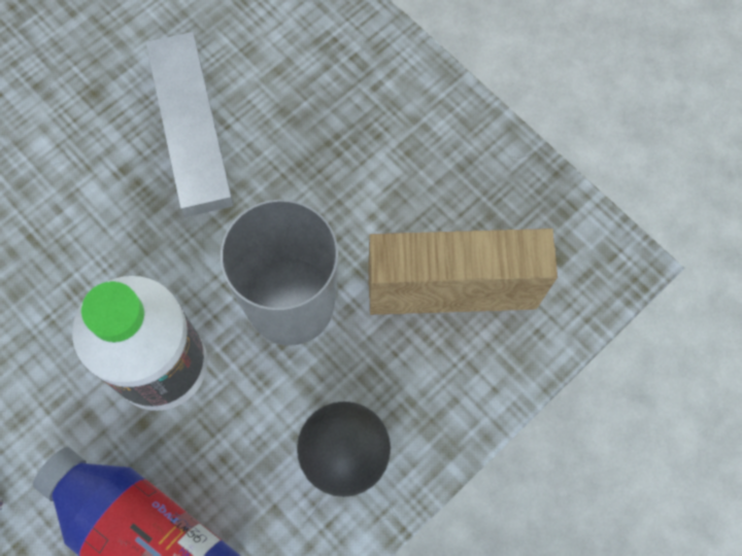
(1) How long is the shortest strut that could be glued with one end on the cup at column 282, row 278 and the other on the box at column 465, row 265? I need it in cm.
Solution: 2.0 centimetres
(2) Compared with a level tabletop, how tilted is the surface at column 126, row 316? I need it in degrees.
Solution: 0 deg
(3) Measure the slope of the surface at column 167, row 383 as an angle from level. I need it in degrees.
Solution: 90 deg
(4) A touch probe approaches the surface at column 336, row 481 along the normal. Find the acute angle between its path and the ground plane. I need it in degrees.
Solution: 39 deg
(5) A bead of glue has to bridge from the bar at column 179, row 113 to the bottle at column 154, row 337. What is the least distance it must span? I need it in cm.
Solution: 7.2 centimetres
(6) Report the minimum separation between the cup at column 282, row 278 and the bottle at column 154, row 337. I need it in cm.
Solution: 3.0 centimetres
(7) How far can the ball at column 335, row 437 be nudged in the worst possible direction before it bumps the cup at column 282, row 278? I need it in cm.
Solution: 4.7 centimetres
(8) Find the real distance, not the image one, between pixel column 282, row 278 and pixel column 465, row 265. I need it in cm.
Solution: 13.0 centimetres
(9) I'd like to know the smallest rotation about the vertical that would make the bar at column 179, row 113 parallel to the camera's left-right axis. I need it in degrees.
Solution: 75 deg
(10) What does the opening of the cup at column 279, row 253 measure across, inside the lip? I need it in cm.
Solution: 6.4 centimetres
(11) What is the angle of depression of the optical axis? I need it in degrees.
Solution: 72 deg
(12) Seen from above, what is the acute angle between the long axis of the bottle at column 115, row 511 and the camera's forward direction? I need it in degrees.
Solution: 56 deg
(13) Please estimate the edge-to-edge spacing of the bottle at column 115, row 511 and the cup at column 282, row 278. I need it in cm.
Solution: 11.2 centimetres
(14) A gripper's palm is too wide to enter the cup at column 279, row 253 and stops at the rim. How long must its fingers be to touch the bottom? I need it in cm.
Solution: 8.9 centimetres
